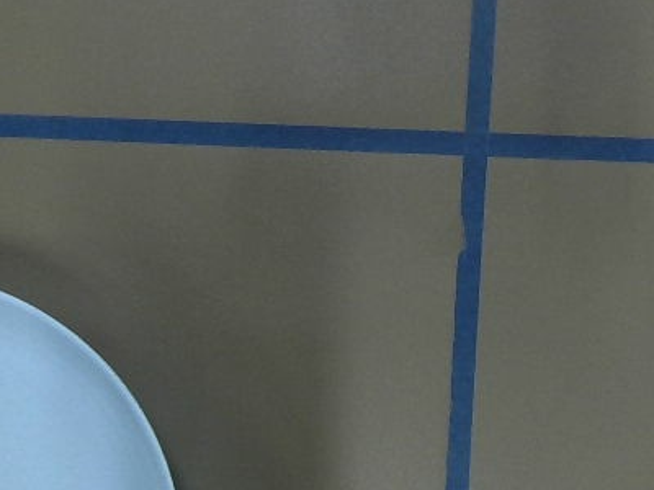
* **point column 438, row 182 observed depth:** 317 mm
* **depth to point column 147, row 144:** 329 mm
* **dist point column 12, row 270 to point column 438, row 182:** 188 mm
* **point column 125, row 381 depth value:** 330 mm
* **3D dist point column 563, row 435 to point column 147, row 144:** 215 mm
* **point column 563, row 435 depth value:** 309 mm
* **lens-to-point column 393, row 289 distance:** 318 mm
